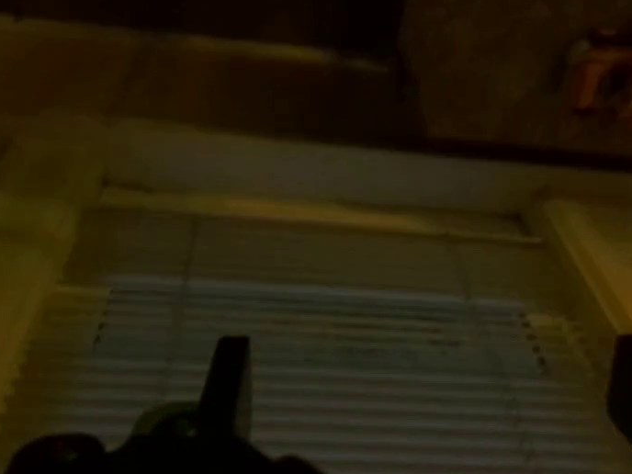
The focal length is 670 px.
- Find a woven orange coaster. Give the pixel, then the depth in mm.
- I can't tell, because I don't see any woven orange coaster.
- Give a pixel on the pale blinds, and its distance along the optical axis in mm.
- (358,407), 614mm
